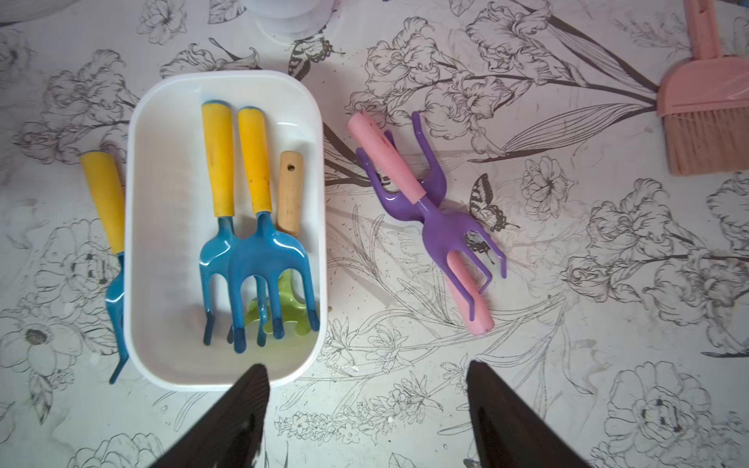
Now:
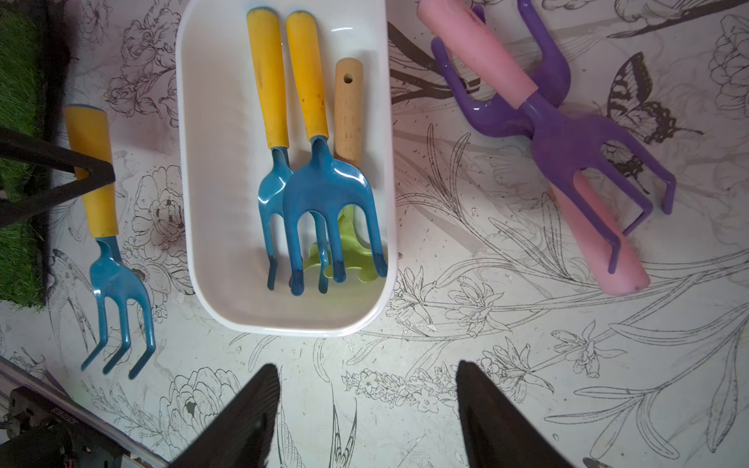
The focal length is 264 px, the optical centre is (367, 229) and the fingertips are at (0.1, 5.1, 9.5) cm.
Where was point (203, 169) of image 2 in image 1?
[147, 235]
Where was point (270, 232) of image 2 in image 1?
[210, 290]
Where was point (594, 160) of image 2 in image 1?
[460, 244]
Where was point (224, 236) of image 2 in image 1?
[161, 293]
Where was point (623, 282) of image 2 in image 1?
[479, 326]
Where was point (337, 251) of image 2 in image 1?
[276, 309]
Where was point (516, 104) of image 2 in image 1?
[413, 201]
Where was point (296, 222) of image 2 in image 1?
[240, 284]
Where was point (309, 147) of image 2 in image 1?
[253, 216]
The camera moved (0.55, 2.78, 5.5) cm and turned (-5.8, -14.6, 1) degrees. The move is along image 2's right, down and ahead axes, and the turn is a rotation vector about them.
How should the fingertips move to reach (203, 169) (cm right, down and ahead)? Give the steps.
In image 1: (147, 235)
Lens distortion: small, but non-square pixels can throw off triangulation
Depth by eye ≈ 21.3 cm
Right of the camera ≈ -13.3 cm
Down from the camera ≈ -4.5 cm
From the fingertips = (right, down, depth) - fingertips = (-13.3, -4.5, 21.3) - (0.1, 5.1, 9.5) = (-13.4, -9.6, 11.8) cm
Would closing now pinch that exact spot? no
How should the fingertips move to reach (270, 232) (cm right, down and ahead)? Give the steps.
In image 1: (210, 290)
Lens distortion: small, but non-square pixels can throw off triangulation
Depth by eye ≈ 24.5 cm
Right of the camera = (x - centre x) * depth / focal length = (270 - 367) * 24.5 / 264 = -9.0 cm
Down from the camera = (y - centre y) * depth / focal length = (232 - 229) * 24.5 / 264 = 0.3 cm
From the fingertips = (right, down, depth) - fingertips = (-9.0, 0.3, 24.5) - (0.1, 5.1, 9.5) = (-9.1, -4.8, 15.0) cm
Would closing now pinch that exact spot? no
